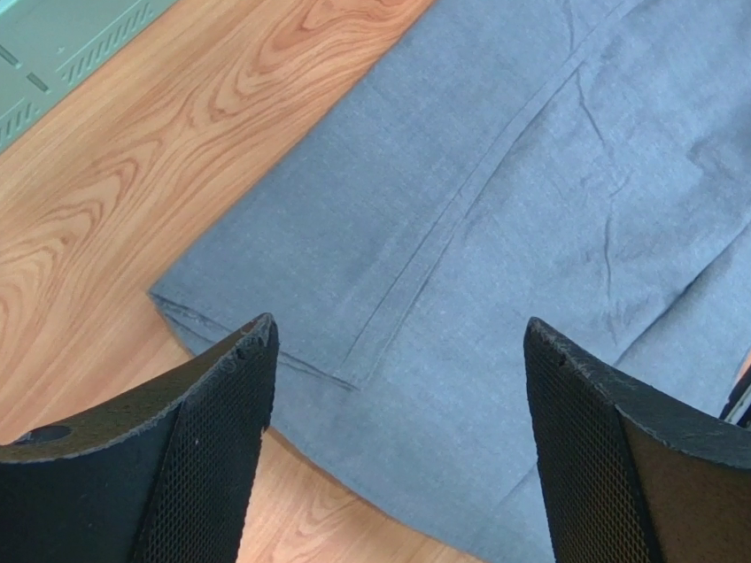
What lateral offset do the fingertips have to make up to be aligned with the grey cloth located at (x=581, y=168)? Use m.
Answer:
right by 0.117 m
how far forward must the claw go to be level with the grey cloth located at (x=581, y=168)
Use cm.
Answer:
21.0 cm
